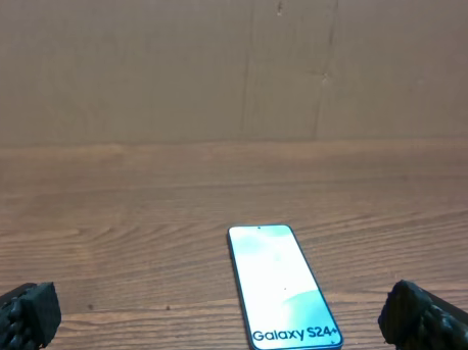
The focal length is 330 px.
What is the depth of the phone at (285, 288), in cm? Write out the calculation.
True size ≈ 7.7 cm
Endpoints: (239, 298), (316, 282)
Size in pixels = sqrt((316 - 239)^2 + (298 - 282)^2) = 79 px
Depth = focal length * true size / size in pixels = 330 * 7.7 / 79 = 32.2 cm
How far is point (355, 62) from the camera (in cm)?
59.5
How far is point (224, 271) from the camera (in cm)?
33.7
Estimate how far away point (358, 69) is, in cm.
60.1
